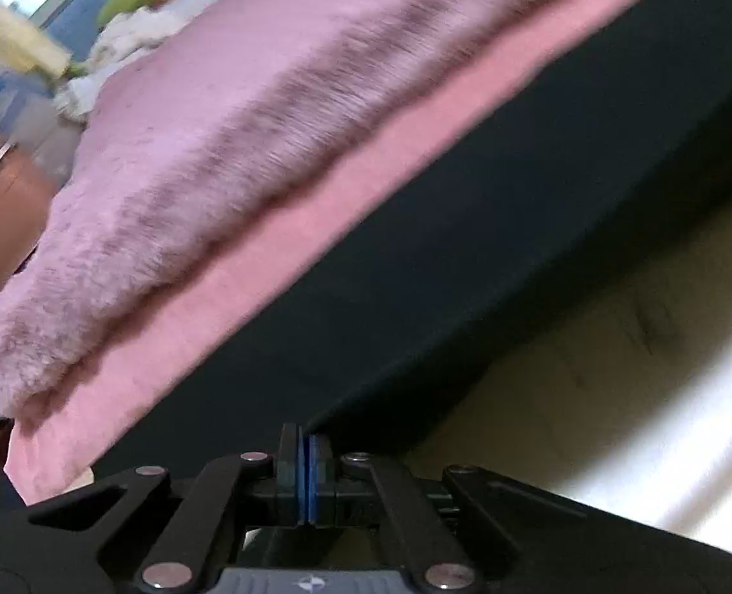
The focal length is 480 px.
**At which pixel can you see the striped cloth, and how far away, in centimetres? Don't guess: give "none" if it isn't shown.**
none

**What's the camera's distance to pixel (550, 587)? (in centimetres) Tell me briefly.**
Measured from the camera, pixel (550, 587) is 5.4 cm away.

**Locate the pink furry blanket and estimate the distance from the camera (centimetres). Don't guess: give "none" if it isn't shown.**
(309, 103), 44.1 cm

